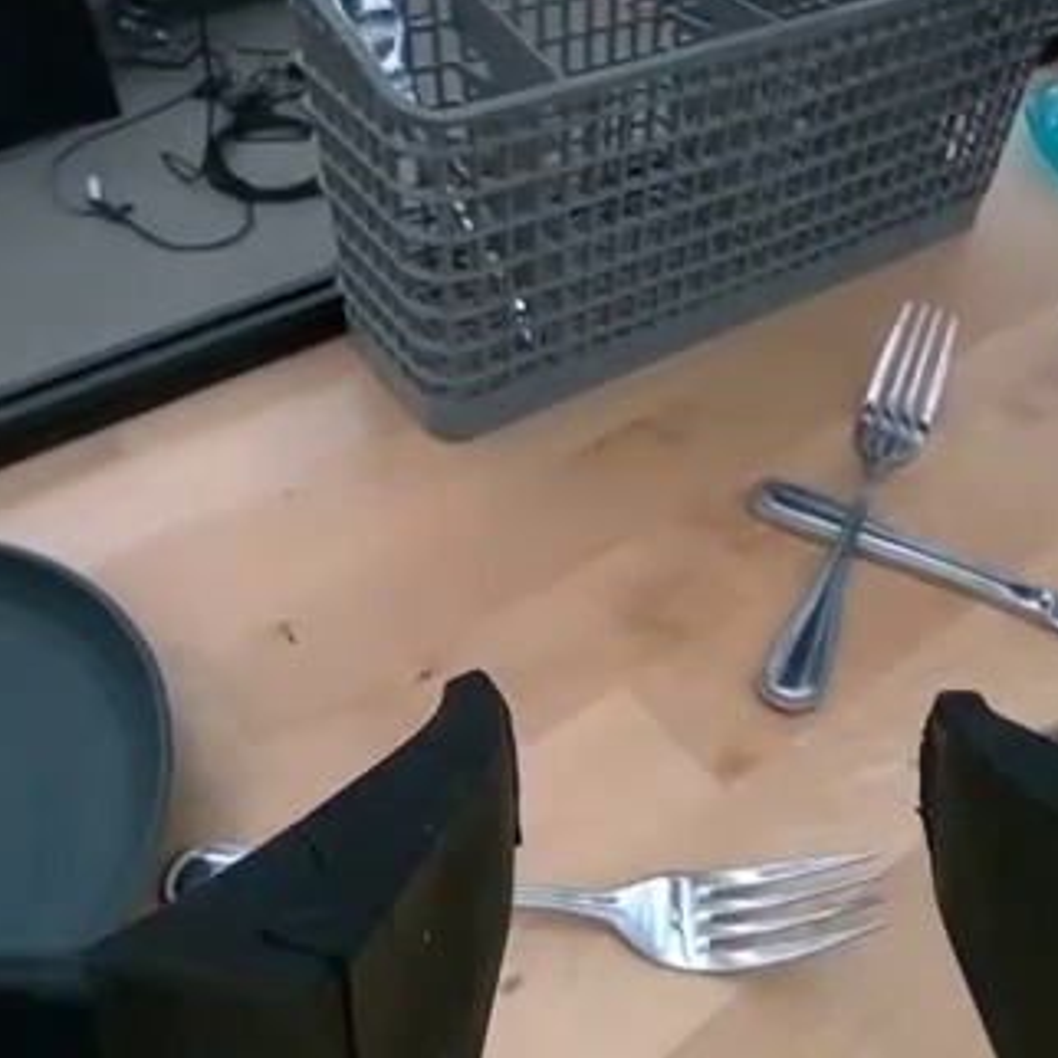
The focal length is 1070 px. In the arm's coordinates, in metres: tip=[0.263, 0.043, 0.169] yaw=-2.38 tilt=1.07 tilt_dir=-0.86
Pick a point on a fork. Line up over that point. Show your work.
Fork: pixel (688, 911)
Spot straight below the gripper: below the picture
Offset right in the picture ≈ 0.025 m
Offset up in the picture ≈ 0.056 m
Picture right, in the arm's axes = (cos(yaw), sin(yaw)) = (cos(-2.38), sin(-2.38)) = (-0.724, -0.690)
Picture up, in the arm's axes = (-sin(yaw), cos(yaw)) = (0.690, -0.724)
Move = offset right × picture right + offset up × picture up = 0.025 × (-0.724, -0.690) + 0.056 × (0.690, -0.724) = (0.021, -0.058) m
New position = tip + move = (0.263, 0.043) + (0.021, -0.058) = (0.284, -0.015) m
Distance to move = √(0.021² + (-0.058)²) = 0.062 m
Already lined up (within 0.02 m)? 0.062 ≥ 0.02, so no
